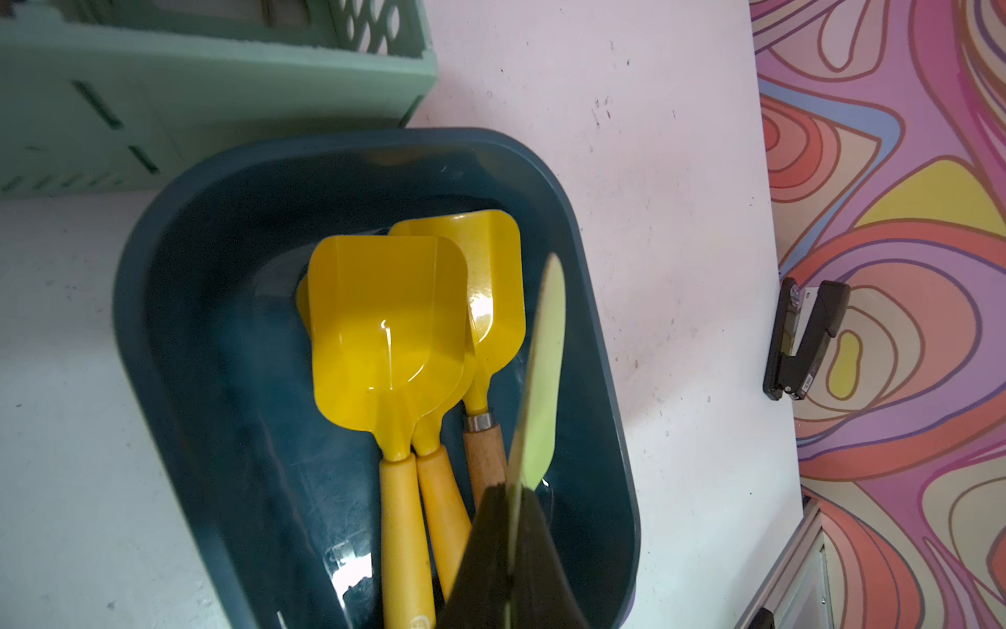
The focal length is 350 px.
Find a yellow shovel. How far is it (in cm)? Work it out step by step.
Pixel: (385, 286)
Edges: (382, 236), (382, 593)
Apparent size = 593 - 236 = 357 px
Physical size ≈ 15.8 cm
Depth = focal length · physical size / apparent size = 350 · 15.8 / 357 = 15.5 cm
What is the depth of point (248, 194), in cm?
11.4
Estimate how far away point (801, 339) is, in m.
0.431
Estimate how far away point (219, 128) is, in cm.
10.7
